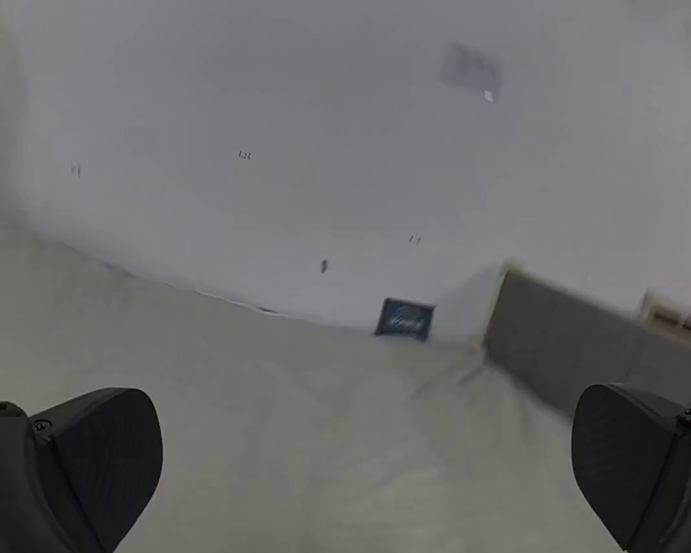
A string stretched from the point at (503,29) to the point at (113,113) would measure 146 centimetres.
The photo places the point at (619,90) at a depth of 107 centimetres.
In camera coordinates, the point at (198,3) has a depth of 99 centimetres.
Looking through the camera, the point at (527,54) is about 105 centimetres away.
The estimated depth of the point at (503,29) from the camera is 103 centimetres.
